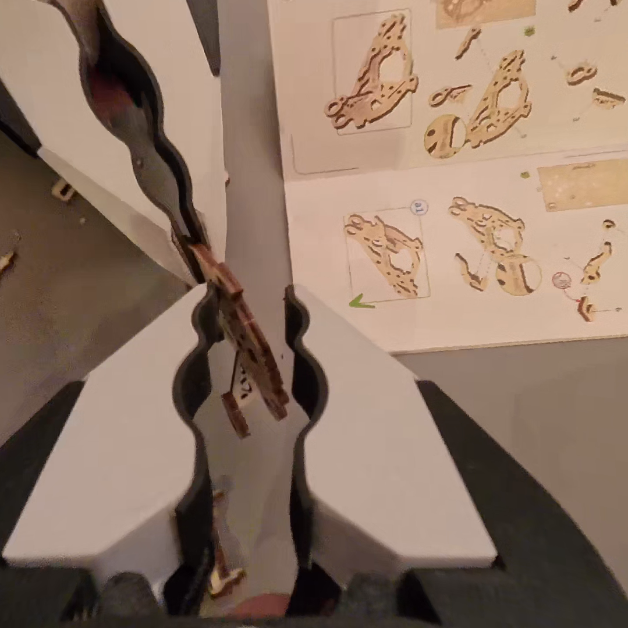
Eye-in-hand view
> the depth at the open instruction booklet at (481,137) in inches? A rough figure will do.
9 in
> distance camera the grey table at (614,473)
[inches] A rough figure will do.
8 in
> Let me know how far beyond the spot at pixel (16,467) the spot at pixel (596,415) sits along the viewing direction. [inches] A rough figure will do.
6 in
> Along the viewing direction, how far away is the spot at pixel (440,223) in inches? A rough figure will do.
9 in
